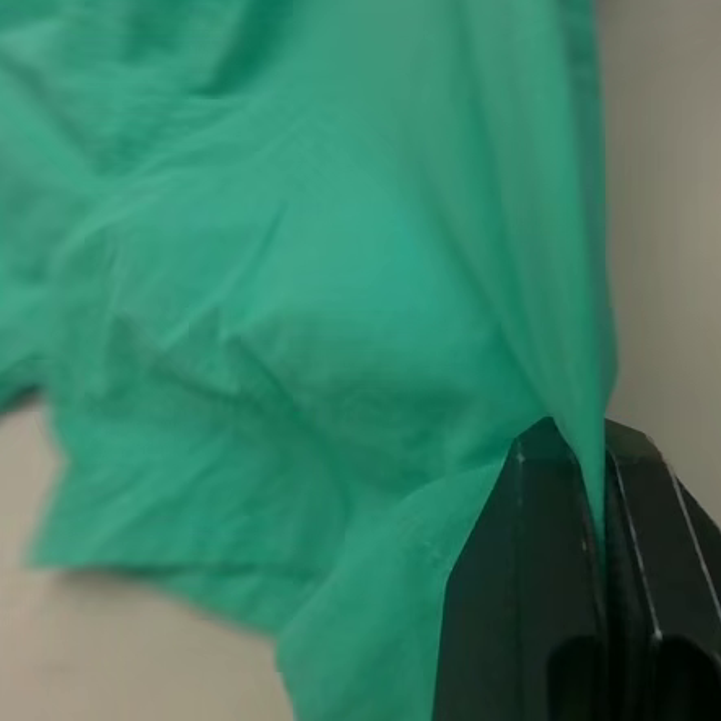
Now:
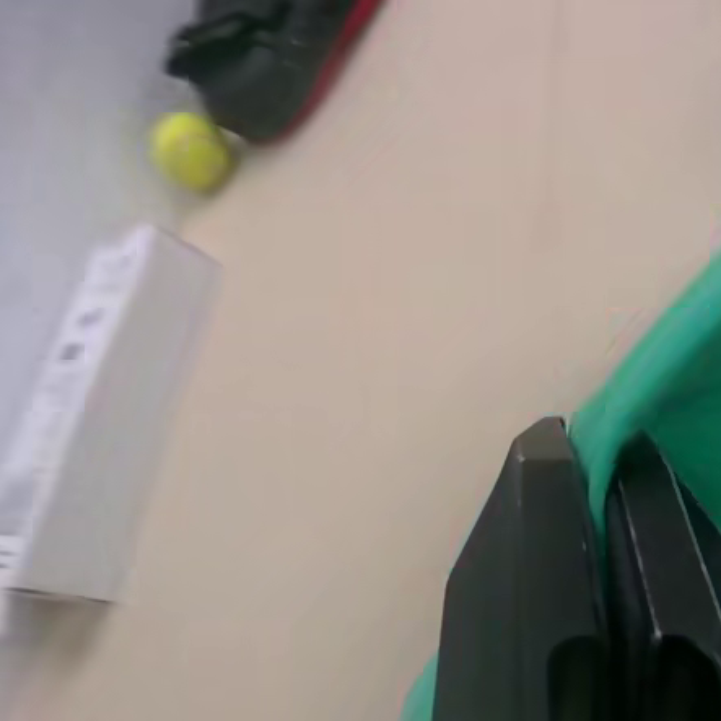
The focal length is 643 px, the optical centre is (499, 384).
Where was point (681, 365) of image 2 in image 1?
moved
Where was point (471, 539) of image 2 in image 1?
on the gripper
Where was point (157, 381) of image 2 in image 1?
out of view
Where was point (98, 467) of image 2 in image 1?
out of view
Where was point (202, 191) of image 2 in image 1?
out of view
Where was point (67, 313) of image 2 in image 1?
out of view
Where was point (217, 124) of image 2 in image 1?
out of view
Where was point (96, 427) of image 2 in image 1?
out of view
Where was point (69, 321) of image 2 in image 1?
out of view
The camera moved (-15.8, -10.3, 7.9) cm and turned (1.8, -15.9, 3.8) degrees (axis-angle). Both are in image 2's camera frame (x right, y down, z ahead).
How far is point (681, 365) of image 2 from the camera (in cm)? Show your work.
Same point in image 1: it moved, so can't triangulate
Depth by eye ≈ 7.8 cm
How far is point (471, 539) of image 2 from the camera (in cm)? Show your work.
Same point in image 1: it moves with the camera, so can't triangulate
Depth by eye ≈ 6.9 cm
